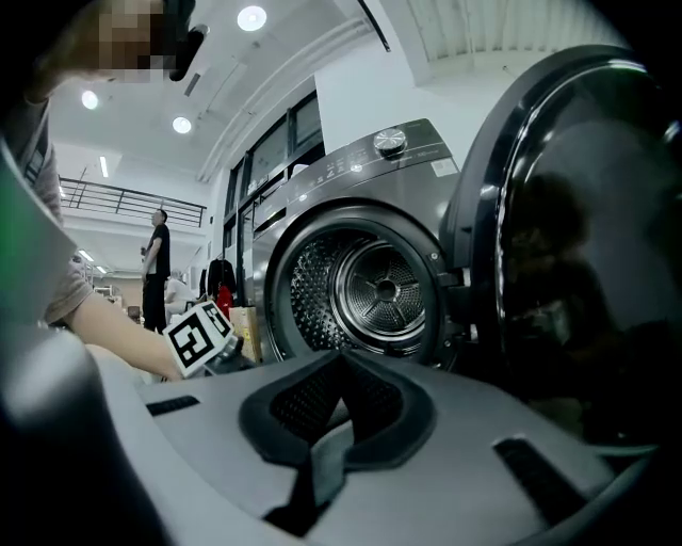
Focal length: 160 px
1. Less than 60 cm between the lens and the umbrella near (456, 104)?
I can't find the umbrella in this picture.
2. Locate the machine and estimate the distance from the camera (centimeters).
(378, 283), 75.4 cm
